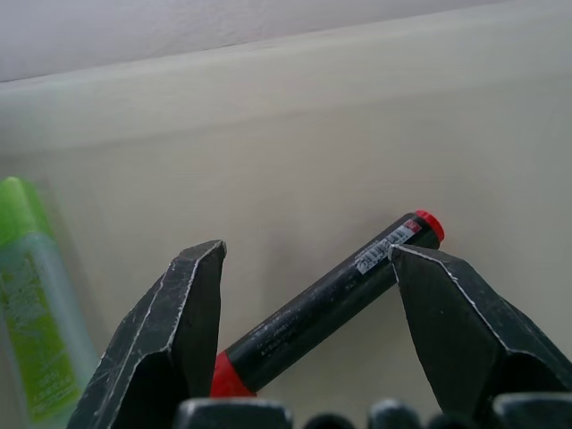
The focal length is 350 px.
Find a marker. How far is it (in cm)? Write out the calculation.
Pixel: (331, 303)
Edges: (309, 287), (339, 327)
Apparent size = sqrt((339 - 309)^2 + (327 - 287)^2) = 50 px
Actual size ≈ 1.6 cm
Depth = focal length * actual size / apparent size = 350 * 1.6 / 50 = 11.2 cm
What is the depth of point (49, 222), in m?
0.134
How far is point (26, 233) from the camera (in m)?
0.128
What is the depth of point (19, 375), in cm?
11.2
